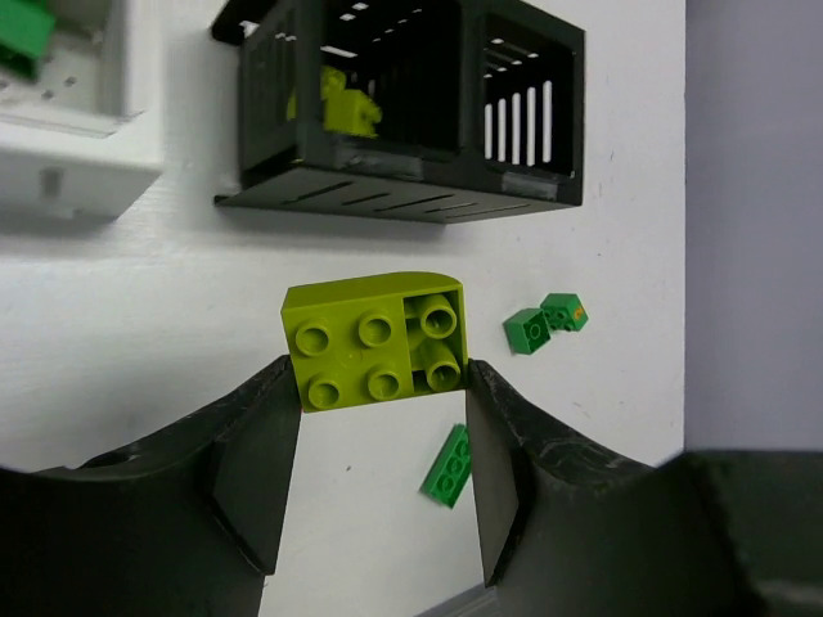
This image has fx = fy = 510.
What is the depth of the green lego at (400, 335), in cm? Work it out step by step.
True size ~ 4.7 cm
Edge pixels: (289, 351), (465, 326)
Size in pixels = sqrt((465 - 289)**2 + (351 - 326)**2) = 178 px
Depth = focal length * true size / size in pixels = 510 * 4.7 / 178 = 13.5 cm
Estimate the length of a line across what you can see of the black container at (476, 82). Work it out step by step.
True size ~ 20.4 cm
Edge pixels: (239, 111), (583, 111)
Size in pixels = 583 - 239 = 344 px
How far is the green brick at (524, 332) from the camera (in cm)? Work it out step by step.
True size ~ 4.1 cm
Edge pixels: (509, 343), (545, 319)
Size in pixels = sqrt((545 - 509)**2 + (343 - 319)**2) = 43 px
Depth = focal length * true size / size in pixels = 510 * 4.1 / 43 = 48.6 cm
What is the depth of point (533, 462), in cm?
7.4
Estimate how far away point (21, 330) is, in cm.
25.6
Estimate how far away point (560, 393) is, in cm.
51.3
